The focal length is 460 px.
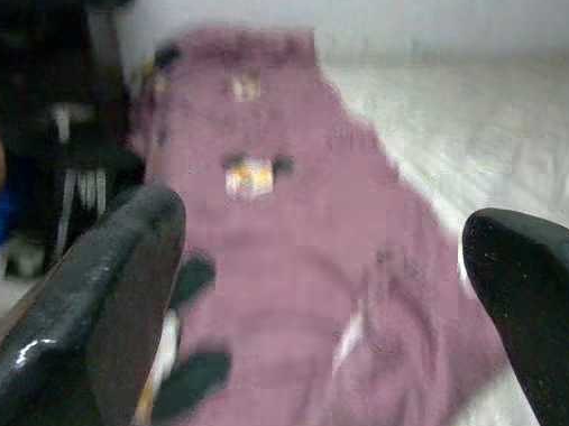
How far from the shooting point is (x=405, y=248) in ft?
2.076

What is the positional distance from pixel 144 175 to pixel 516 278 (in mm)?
1129

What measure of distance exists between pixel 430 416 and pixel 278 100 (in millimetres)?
874

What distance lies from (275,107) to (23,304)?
3.491ft

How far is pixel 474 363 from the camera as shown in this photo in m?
0.446

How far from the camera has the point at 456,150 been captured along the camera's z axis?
0.947 metres

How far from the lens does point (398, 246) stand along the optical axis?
25.05 inches

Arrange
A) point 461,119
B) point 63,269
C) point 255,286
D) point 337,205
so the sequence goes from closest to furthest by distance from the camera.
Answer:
point 63,269 < point 255,286 < point 337,205 < point 461,119

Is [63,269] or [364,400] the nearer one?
[63,269]

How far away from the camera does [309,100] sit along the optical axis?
1.125 metres

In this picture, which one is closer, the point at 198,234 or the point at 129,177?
the point at 198,234

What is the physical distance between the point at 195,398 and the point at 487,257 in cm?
40.5

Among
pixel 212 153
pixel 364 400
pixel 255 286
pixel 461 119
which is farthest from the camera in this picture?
pixel 461 119

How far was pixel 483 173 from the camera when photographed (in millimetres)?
862

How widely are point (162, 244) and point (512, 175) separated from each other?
895 millimetres

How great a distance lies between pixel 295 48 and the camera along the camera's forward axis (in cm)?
135.7

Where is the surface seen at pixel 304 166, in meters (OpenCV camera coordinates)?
(0.037, -0.088, 0.850)

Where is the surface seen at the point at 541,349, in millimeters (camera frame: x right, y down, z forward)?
(43, 23, 76)

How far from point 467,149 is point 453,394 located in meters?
0.658

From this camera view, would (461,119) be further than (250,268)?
Yes

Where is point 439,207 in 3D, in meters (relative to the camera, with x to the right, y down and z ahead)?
(0.259, -0.009, 0.758)

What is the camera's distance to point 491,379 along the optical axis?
0.463 m

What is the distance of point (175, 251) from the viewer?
3.95 inches
